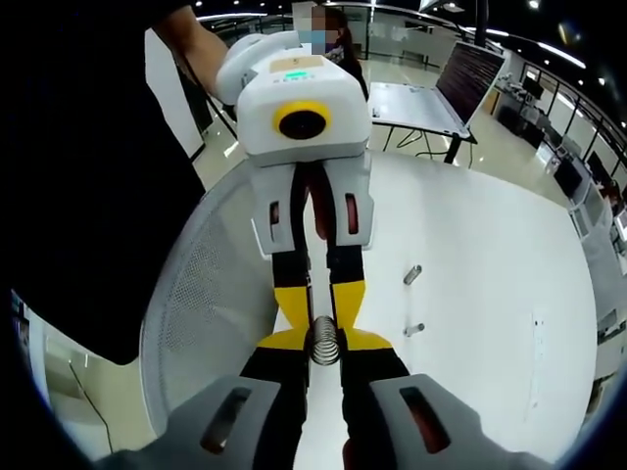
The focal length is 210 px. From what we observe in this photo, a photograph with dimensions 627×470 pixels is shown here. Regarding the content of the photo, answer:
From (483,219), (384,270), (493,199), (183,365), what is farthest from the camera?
(493,199)

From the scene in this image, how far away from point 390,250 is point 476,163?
2.271 m

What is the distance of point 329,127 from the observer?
91 millimetres

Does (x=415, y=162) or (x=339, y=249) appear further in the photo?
(x=415, y=162)

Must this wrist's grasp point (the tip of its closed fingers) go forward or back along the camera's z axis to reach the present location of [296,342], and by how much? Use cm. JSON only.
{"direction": "back", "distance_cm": 3.4}

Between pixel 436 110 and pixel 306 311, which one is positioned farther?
pixel 436 110

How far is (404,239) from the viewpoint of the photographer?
39.1cm

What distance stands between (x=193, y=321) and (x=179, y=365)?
0.072 metres

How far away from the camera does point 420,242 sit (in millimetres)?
385

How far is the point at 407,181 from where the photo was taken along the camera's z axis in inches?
18.87

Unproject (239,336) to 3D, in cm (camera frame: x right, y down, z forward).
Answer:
(-14.6, 17.2, 32.0)

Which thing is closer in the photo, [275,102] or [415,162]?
[275,102]

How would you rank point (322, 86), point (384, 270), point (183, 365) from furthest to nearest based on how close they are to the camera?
point (384, 270) → point (183, 365) → point (322, 86)

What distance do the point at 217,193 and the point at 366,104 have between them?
10.10 inches

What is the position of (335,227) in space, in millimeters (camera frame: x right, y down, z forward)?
(9, -8, 130)

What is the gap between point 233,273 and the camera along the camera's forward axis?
1.049 ft

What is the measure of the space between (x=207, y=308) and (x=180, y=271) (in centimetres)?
7.7

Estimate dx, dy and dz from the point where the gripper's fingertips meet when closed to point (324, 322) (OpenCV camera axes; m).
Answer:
(-0.002, -0.008, 0.000)

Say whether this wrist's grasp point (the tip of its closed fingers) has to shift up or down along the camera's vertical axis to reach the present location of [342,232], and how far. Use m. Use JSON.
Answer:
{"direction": "up", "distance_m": 0.066}

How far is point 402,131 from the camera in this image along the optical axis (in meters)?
1.858

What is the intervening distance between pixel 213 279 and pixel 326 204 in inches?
9.35

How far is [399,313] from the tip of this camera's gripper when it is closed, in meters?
0.235

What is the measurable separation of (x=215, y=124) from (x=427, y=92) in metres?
2.945

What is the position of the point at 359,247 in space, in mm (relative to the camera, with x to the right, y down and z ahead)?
(23, 5, 126)

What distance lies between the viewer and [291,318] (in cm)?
12.5

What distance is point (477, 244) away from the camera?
0.374 m

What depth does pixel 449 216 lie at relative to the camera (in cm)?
41.6
